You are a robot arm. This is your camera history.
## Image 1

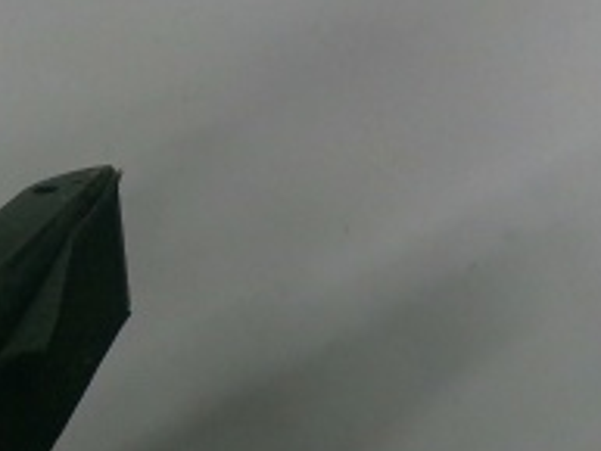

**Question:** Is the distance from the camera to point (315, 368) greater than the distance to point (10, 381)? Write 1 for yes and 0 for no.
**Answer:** 1

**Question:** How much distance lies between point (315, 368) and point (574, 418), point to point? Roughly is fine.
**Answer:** 49 millimetres.

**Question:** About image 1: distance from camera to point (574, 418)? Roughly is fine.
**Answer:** 126 millimetres.

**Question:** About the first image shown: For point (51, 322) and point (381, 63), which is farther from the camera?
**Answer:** Point (381, 63).

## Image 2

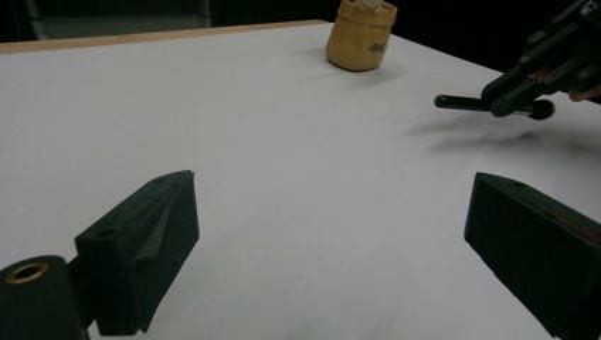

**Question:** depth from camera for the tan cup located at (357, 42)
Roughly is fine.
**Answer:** 387 millimetres.

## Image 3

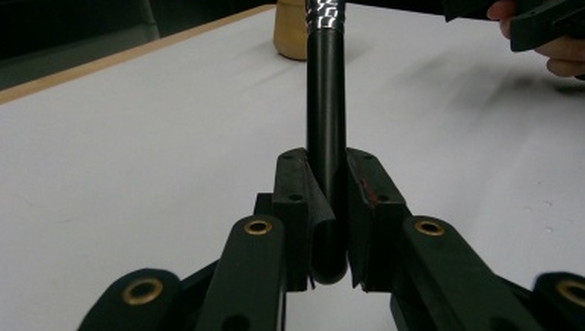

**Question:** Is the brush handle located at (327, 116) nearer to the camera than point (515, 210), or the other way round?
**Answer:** The brush handle located at (327, 116).

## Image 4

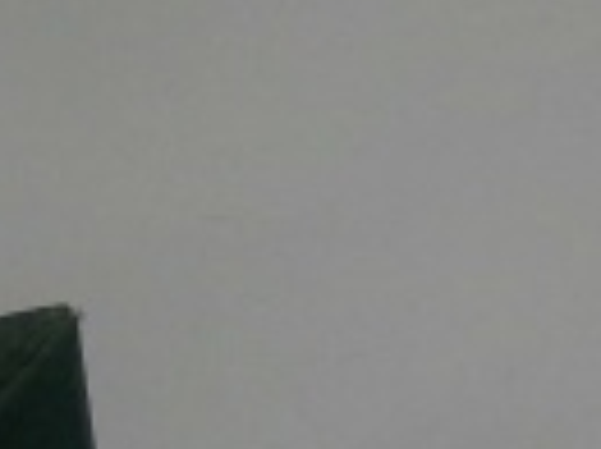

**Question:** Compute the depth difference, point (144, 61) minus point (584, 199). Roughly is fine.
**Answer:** 71 millimetres.

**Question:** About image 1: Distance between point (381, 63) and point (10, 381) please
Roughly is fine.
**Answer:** 98 millimetres.

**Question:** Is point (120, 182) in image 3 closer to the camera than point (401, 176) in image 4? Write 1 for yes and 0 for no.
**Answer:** 1

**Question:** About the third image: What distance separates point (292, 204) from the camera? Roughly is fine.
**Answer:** 69 millimetres.

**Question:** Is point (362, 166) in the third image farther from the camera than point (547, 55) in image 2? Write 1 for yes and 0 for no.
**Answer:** 0

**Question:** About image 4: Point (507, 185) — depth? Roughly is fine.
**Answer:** 269 millimetres.

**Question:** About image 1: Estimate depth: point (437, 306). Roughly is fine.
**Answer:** 130 millimetres.

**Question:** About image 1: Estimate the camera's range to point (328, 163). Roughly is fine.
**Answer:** 136 millimetres.

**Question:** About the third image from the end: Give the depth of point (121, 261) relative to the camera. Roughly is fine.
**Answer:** 60 millimetres.

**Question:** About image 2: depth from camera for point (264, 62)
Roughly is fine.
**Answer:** 392 millimetres.

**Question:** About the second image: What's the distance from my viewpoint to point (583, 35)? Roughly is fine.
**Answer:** 266 millimetres.

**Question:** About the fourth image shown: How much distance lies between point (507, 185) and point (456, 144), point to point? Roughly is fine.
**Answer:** 26 millimetres.

